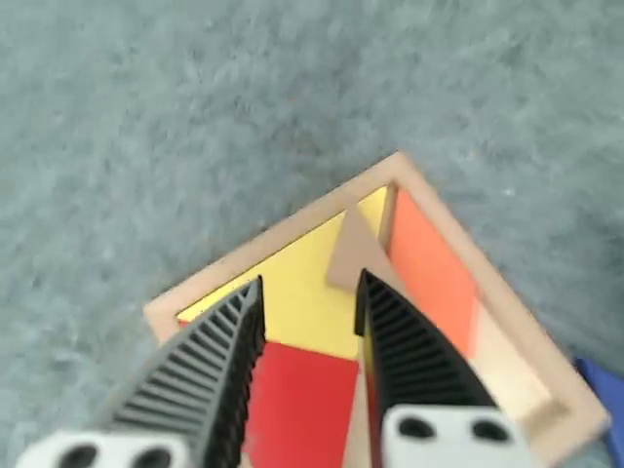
Looking at the spot at pixel (401, 362) and the spot at pixel (210, 179), what sits nearer the lens is the spot at pixel (401, 362).
The spot at pixel (46, 76) is at a depth of 0.213 meters.
The camera's distance to the spot at pixel (593, 181) comes out to 0.187 meters.
When the spot at pixel (41, 385) and the spot at pixel (381, 383) are compared by camera distance, the farther is the spot at pixel (41, 385).
